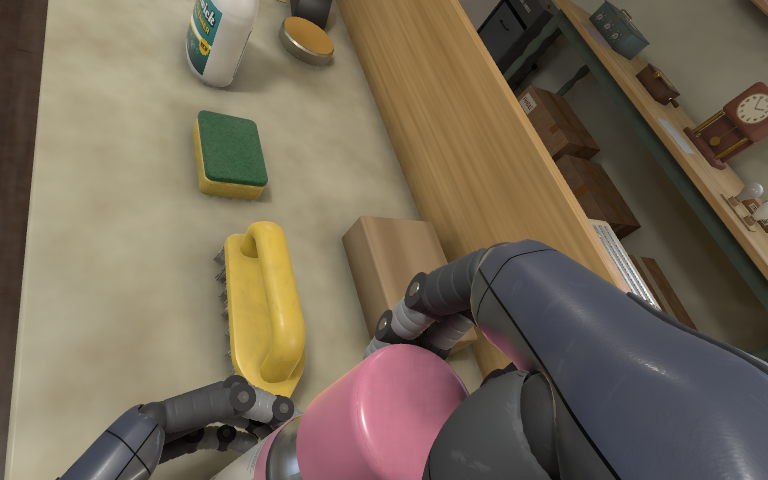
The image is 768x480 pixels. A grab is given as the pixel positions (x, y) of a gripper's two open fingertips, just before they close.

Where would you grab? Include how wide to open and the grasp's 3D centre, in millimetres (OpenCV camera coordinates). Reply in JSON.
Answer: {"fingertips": [[188, 175], [266, 191]], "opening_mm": 83, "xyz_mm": [-167, -60, 487]}

